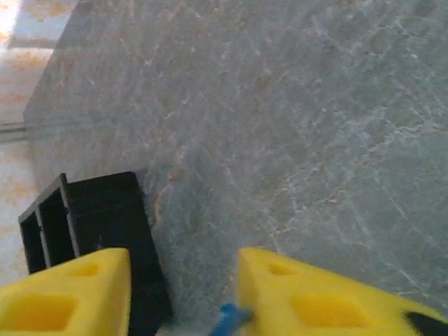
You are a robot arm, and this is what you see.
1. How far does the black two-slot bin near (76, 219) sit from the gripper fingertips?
312 millimetres, roughly.
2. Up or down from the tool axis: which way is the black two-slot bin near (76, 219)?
It's down in the gripper's frame.
